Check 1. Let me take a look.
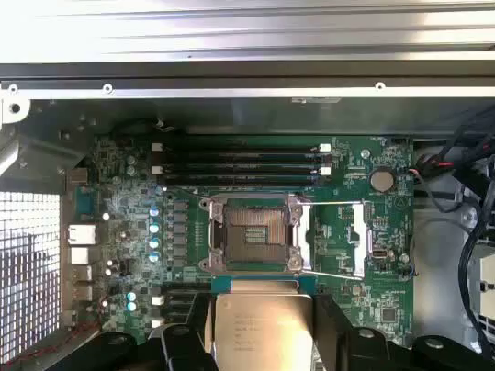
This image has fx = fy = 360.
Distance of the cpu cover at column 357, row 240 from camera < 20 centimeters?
nope

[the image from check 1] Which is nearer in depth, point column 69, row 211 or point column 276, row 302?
point column 276, row 302

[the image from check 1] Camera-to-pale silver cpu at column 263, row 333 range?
around 13.4 centimeters

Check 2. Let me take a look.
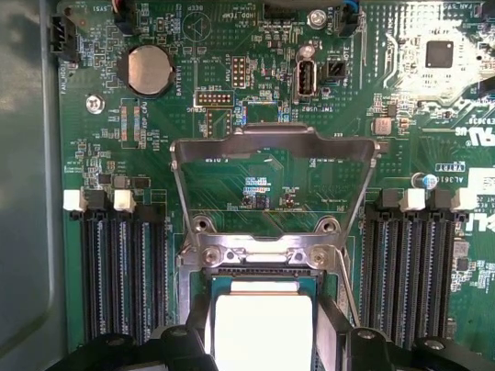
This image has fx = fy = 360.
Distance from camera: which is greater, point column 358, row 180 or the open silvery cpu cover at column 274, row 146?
point column 358, row 180

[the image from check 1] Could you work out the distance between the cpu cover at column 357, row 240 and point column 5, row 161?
around 27.7 centimeters

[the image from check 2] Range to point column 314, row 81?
around 14.2 centimeters

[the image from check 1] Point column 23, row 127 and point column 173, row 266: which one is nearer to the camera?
point column 23, row 127

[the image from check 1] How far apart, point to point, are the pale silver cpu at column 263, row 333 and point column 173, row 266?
around 20.7 centimeters

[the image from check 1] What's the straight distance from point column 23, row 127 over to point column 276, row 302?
around 16.8 centimeters

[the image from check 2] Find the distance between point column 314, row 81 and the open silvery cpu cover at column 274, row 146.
around 4.9 centimeters

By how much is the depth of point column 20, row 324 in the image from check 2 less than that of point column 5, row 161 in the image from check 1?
6.6 centimeters

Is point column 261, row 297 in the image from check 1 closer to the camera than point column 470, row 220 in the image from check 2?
yep

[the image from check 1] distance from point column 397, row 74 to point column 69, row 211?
around 27.1 centimeters

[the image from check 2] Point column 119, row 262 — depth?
around 15.6 centimeters

